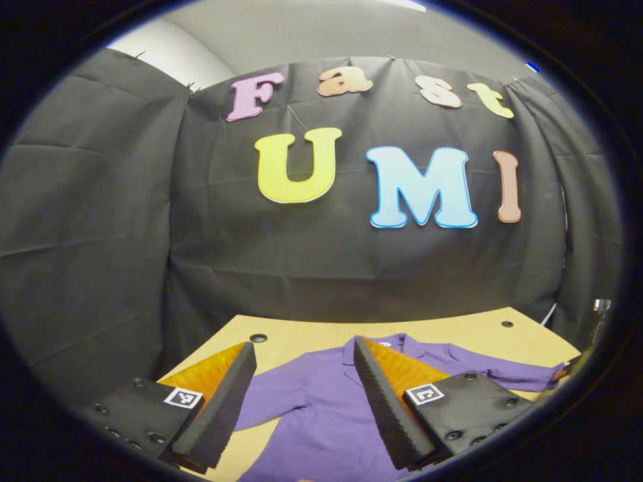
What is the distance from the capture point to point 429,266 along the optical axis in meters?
0.279

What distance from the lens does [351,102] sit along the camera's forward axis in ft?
1.011

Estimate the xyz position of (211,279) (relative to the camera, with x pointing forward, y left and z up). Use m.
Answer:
(0.353, 0.203, -0.081)

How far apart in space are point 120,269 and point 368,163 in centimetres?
47.2

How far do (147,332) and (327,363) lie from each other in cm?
38.3

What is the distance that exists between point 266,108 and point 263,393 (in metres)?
0.517

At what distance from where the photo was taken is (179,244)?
368 mm

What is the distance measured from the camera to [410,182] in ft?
0.915

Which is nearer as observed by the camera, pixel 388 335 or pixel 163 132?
pixel 388 335

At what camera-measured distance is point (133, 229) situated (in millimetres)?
289

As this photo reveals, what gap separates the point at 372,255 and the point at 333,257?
5.6 centimetres

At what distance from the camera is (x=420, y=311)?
285mm

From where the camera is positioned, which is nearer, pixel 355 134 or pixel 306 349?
pixel 306 349

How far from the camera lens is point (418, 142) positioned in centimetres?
28.1

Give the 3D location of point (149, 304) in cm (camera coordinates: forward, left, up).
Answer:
(31.4, 34.9, -14.7)

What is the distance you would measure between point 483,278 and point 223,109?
639 mm

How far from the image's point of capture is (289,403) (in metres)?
0.137

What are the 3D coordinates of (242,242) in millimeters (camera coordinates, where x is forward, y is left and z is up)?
(340, 132, -2)

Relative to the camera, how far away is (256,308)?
1.108 ft

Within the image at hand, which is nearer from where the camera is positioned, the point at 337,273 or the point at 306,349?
the point at 306,349

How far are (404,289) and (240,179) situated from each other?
337 mm
